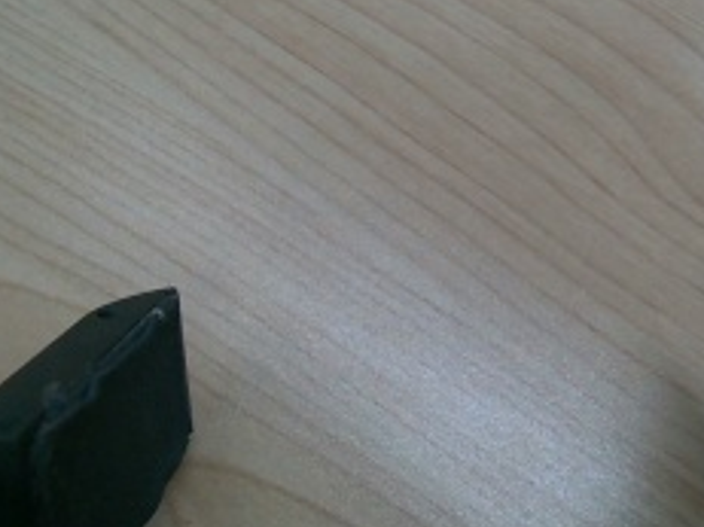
### camera to the point at (650,269) distance pls
Give it in cm. Answer in a sentence.
The camera is 11.5 centimetres from the point at (650,269).

### depth from camera for the point at (141,461)
Give it in cm. Answer in a sentence.
It's roughly 7.5 centimetres from the lens.

### Estimate the distance from the camera to the point at (297,190). Give it in cm. Tell me briefly.
Roughly 12.4 centimetres.

### Estimate the distance from the camera to the point at (80,53). Give it in cm. Tell me briefly.
Estimated at 13.9 centimetres.

### If you measured straight from the point at (141,461) to the point at (342,83) with a ruler, what would you get, in cm? Tell me briefly.
About 8.6 centimetres apart.

### farther from camera: the point at (342,83) than the point at (696,327)?
yes

### depth of the point at (32,266)
Give it in cm. Answer in a sentence.
It's about 11.8 centimetres away.

